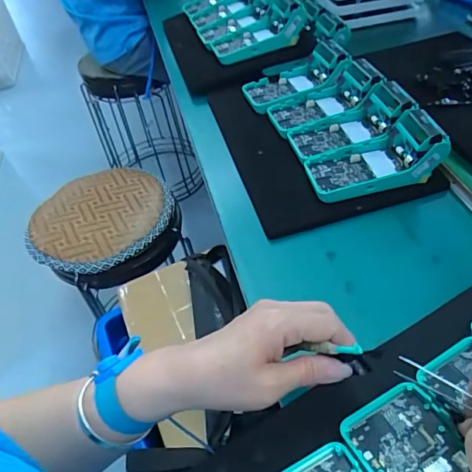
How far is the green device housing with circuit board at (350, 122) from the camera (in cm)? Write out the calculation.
Endpoints: (296, 155), (407, 94)
Actual span ≈ 18.0 cm
Apparent span = √((407 − 296)² + (155 − 94)²) = 127 px
Focal length ≈ 430 px
Distance from the camera = focal length × actual span / apparent span = 430 × 18.0 / 127 = 60.9 cm
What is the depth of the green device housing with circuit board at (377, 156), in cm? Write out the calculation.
Endpoints: (316, 195), (445, 132)
Actual span ≈ 18.7 cm
Apparent span = √((445 − 316)² + (195 − 132)²) = 144 px
Distance from the camera = focal length × actual span / apparent span = 430 × 18.7 / 144 = 55.8 cm
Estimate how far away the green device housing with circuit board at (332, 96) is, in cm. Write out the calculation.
Endpoints: (275, 128), (377, 70)
Actual span ≈ 18.1 cm
Apparent span = √((377 − 275)² + (128 − 70)²) = 117 px
Distance from the camera = focal length × actual span / apparent span = 430 × 18.1 / 117 = 66.5 cm
